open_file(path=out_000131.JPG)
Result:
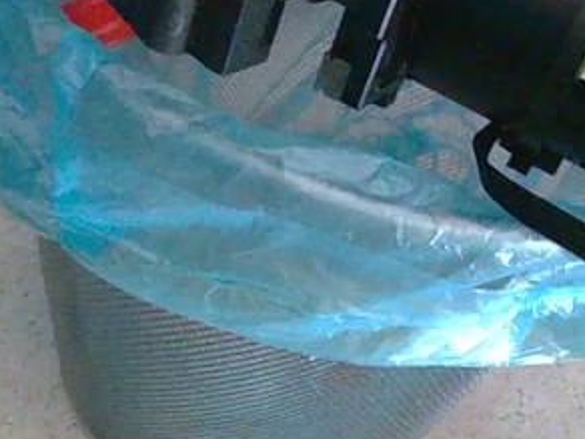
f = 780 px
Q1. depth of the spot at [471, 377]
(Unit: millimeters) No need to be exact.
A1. 316 mm

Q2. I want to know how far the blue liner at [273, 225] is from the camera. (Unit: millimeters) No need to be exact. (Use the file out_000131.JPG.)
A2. 175 mm

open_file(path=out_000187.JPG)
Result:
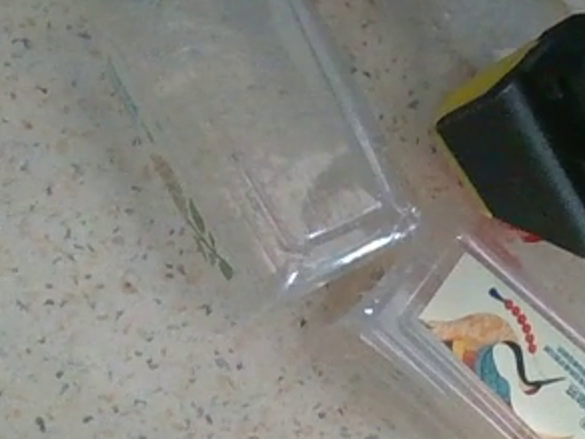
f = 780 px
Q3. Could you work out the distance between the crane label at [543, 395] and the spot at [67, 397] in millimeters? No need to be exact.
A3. 142 mm

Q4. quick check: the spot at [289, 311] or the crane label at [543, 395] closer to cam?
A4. the crane label at [543, 395]

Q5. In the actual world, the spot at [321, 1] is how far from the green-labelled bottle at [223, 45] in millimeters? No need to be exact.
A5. 87 mm

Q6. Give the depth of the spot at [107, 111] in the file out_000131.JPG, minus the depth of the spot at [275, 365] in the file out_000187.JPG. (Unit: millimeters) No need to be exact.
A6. -85 mm

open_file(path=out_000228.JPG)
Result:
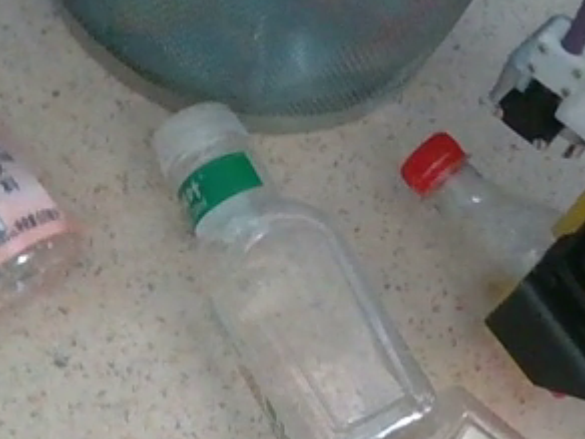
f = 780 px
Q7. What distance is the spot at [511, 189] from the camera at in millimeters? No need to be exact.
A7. 411 mm

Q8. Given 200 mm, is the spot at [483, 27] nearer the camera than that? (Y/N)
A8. N

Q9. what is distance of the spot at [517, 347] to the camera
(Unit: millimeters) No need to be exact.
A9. 301 mm

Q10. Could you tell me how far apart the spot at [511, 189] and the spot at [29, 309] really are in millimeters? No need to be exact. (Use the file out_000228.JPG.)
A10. 243 mm

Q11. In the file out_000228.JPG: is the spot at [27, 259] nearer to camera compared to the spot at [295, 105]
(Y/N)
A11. Y

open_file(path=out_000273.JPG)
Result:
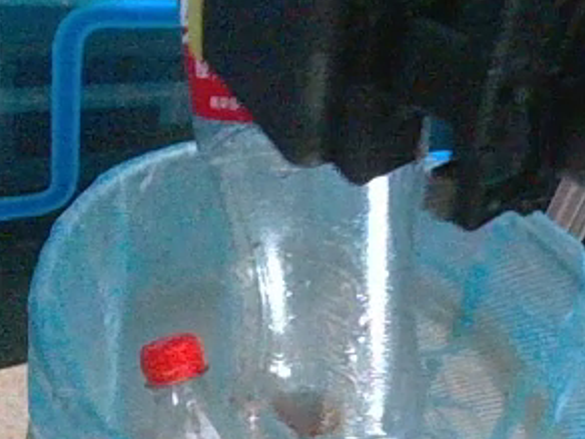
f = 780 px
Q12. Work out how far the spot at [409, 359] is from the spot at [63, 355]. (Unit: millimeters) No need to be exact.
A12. 127 mm

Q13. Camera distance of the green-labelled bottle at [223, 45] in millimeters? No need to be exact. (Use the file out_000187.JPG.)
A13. 219 mm

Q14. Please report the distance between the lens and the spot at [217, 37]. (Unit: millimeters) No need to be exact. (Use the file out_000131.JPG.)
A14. 165 mm

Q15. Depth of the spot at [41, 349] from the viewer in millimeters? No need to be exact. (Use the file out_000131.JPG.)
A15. 441 mm

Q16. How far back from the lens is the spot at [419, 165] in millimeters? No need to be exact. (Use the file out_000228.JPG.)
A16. 370 mm

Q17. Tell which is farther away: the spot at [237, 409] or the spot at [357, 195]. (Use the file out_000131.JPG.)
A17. the spot at [237, 409]

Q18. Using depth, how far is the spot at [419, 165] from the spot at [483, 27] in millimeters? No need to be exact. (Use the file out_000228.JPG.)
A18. 132 mm

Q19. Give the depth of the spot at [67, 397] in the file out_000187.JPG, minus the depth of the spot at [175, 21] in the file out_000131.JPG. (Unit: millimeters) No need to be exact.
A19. 78 mm

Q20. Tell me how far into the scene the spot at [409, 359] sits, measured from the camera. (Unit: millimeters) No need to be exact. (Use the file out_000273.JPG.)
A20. 224 mm

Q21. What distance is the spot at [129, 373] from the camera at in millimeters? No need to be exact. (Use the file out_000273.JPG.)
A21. 413 mm

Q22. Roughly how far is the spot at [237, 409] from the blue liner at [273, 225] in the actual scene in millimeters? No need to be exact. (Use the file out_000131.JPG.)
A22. 140 mm

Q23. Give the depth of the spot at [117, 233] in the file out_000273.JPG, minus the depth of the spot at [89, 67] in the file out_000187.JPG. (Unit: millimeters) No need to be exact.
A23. 107 mm

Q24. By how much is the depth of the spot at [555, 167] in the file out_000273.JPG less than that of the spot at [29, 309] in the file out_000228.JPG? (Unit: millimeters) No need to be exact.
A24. 187 mm

